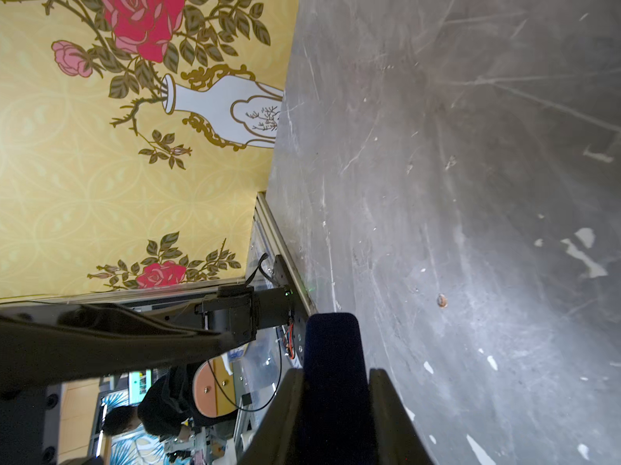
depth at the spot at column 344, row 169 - 333mm
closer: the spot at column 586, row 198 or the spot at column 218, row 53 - The spot at column 586, row 198
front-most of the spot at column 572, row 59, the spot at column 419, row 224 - The spot at column 572, row 59
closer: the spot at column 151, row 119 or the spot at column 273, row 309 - The spot at column 273, row 309
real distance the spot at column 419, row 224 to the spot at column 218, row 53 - 497mm
